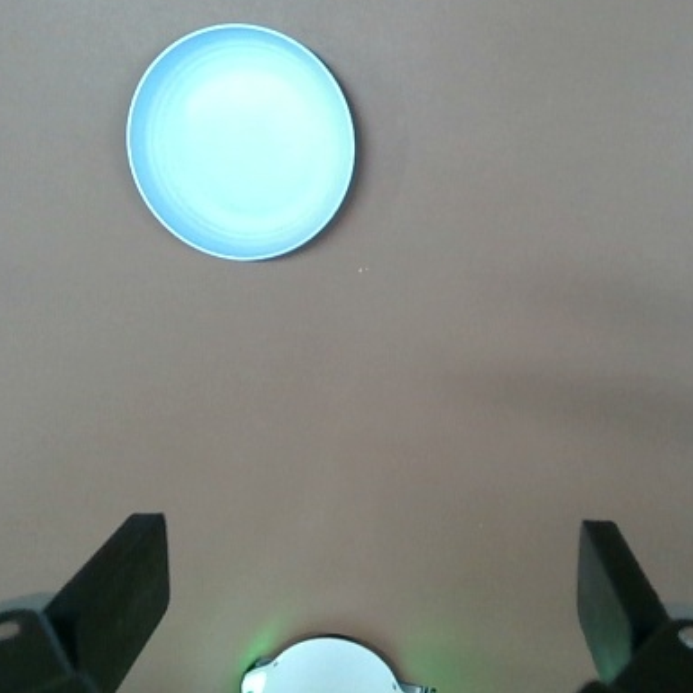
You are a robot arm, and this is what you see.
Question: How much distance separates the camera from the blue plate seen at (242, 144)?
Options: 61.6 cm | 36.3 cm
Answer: 61.6 cm

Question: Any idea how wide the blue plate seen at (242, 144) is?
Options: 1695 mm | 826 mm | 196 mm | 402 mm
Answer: 196 mm

